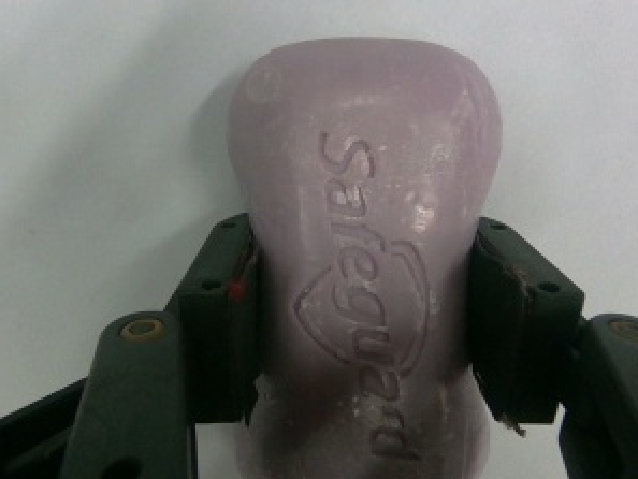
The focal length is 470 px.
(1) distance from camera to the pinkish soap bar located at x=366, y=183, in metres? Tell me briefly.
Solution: Estimated at 0.067 m.
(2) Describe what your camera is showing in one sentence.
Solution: A pale pinkish-purple bar of Safeguard soap sits between the two dark jaws of my gripper, against a plain whitish surface.
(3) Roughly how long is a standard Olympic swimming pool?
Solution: 50 metres
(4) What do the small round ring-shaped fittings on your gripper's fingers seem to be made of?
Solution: Brass-coloured metal
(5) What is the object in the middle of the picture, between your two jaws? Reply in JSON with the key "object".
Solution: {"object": "bar of soap"}
